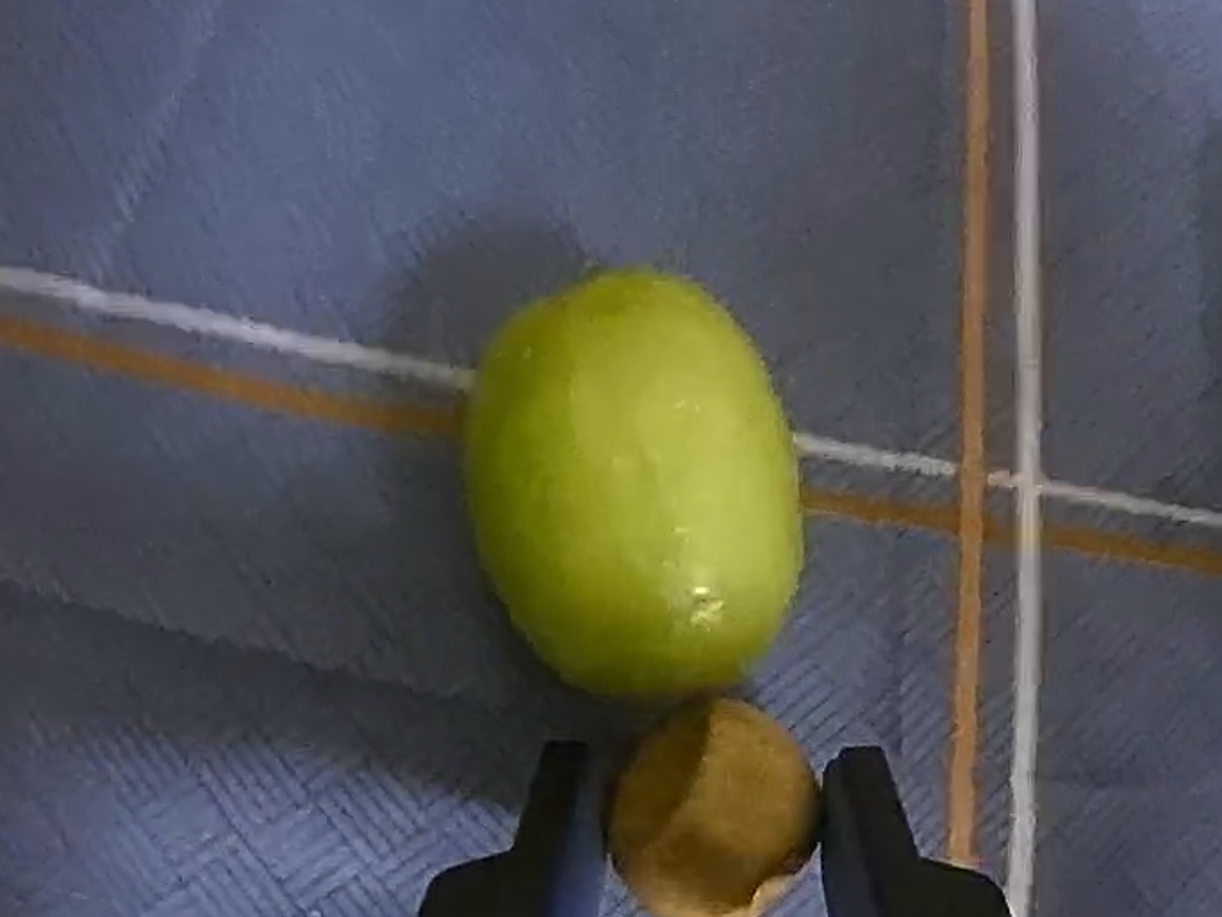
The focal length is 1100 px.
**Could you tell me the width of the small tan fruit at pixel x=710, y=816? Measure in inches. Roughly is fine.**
roughly 1 inch

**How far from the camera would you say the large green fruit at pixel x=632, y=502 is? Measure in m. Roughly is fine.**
roughly 0.11 metres

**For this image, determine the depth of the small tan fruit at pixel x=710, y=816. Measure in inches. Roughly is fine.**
roughly 5 inches

